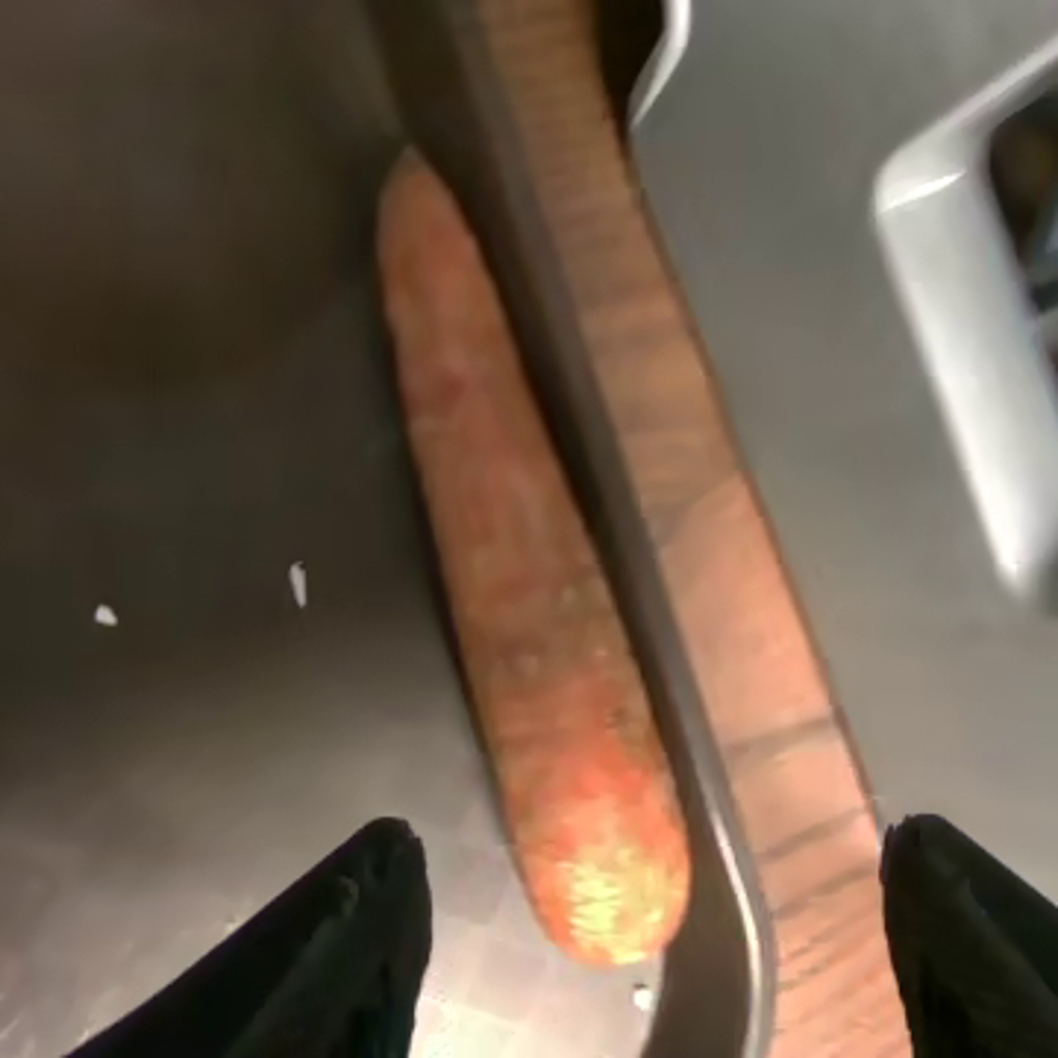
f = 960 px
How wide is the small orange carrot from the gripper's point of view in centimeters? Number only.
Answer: 2.3
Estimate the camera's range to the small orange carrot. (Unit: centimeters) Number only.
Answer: 14.0
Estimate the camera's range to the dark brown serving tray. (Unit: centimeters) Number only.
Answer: 14.1
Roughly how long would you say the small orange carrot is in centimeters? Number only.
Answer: 13.2
